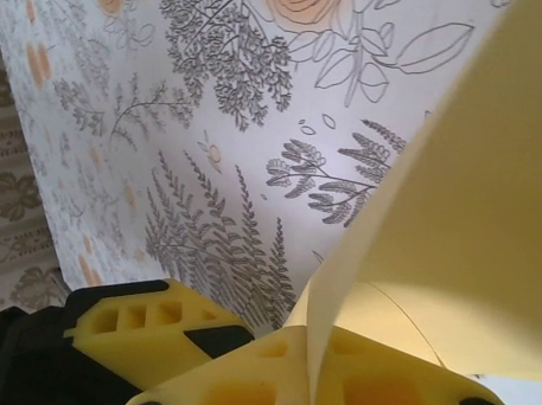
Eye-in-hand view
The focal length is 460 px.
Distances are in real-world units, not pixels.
Prompt: Now find how far pixel x=408, y=357 is from pixel x=96, y=332.
Response: Approx. 13.6 cm.

Prompt: Now find how far pixel x=289, y=132 is from pixel x=70, y=299.
Response: Approx. 11.1 cm.

Prompt: Now find how far pixel x=17, y=205 is from pixel x=438, y=378.
Response: Approx. 69.1 cm.

Prompt: pixel x=289, y=132 or pixel x=17, y=205 nearer to camera
Response: Pixel x=289, y=132.

Prompt: What depth does the camera see pixel x=408, y=357 at?
Response: Approx. 7.5 cm.

Prompt: Which is further into the scene, pixel x=254, y=32 or pixel x=438, y=378?
Response: Pixel x=254, y=32.

